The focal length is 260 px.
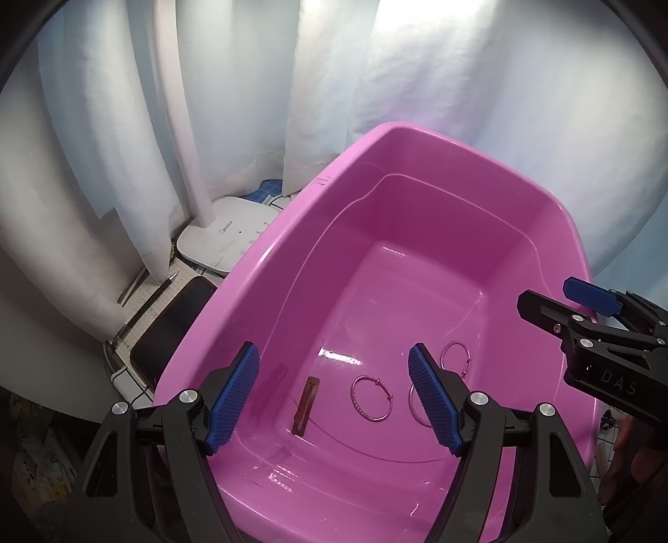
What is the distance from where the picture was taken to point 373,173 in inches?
9.63

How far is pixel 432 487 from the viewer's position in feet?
0.651

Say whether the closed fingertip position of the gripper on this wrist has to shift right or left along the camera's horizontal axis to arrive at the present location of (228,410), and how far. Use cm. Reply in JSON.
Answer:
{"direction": "left", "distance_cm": 3.7}

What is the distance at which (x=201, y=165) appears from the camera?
0.296m

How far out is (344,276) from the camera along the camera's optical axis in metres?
0.301

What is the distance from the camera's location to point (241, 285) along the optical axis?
0.118m

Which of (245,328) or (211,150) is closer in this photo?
(245,328)

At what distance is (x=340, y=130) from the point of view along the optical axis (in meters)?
0.327

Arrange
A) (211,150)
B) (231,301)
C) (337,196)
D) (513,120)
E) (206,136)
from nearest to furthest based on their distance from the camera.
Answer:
(231,301) < (337,196) < (513,120) < (206,136) < (211,150)

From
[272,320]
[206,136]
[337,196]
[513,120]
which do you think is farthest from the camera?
[206,136]

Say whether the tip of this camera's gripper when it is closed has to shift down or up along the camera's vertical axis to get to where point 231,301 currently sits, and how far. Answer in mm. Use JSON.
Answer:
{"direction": "up", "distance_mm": 25}

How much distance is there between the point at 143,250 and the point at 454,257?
1.395 ft

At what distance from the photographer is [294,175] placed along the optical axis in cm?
37.1

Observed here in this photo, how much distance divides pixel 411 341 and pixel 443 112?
0.274 m

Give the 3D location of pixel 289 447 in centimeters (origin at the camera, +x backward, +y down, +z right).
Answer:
(-22.5, 17.7, -4.7)

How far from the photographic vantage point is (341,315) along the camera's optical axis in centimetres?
31.3

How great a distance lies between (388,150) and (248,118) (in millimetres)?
220

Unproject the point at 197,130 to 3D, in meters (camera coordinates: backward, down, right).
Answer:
(-0.252, -0.191, -0.175)

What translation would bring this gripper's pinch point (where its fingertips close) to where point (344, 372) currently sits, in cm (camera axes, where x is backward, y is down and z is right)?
(-14.5, 7.0, 1.2)

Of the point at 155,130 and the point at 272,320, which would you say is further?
the point at 155,130

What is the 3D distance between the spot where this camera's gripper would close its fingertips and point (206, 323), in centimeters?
6.5

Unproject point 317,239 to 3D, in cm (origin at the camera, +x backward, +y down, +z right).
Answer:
(-18.4, -2.9, -1.2)

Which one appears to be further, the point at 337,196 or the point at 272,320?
the point at 337,196

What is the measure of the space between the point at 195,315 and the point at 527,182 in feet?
1.446

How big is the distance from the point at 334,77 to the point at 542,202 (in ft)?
0.998

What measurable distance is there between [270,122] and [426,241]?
0.311 m

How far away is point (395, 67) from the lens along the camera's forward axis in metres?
0.187
